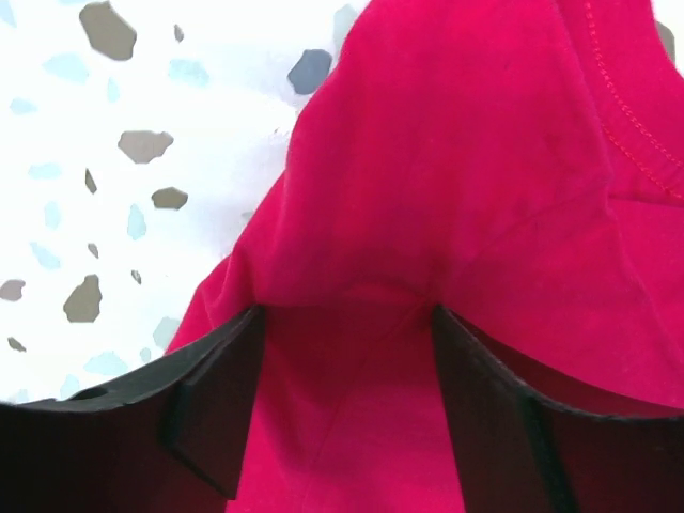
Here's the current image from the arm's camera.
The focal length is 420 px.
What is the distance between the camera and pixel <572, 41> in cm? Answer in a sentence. From where the picture was taken, pixel <572, 41> is about 11.9 cm away.
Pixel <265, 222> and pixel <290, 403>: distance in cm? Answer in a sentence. The distance from pixel <265, 222> to pixel <290, 403> is 6.5 cm.
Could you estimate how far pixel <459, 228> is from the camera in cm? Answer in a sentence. The distance between the lens and pixel <459, 228> is 13.1 cm.
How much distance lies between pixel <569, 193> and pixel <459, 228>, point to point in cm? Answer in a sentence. Measured in 3D, the distance from pixel <569, 193> to pixel <459, 228> is 3.4 cm.
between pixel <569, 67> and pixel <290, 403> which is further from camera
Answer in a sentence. Of the pair pixel <569, 67> and pixel <290, 403>, the one farther out is pixel <290, 403>.
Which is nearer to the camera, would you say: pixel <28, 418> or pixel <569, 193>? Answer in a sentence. Between pixel <28, 418> and pixel <569, 193>, the one closer to the camera is pixel <28, 418>.
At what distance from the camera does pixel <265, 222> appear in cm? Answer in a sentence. The camera is separated from pixel <265, 222> by 13.4 cm.
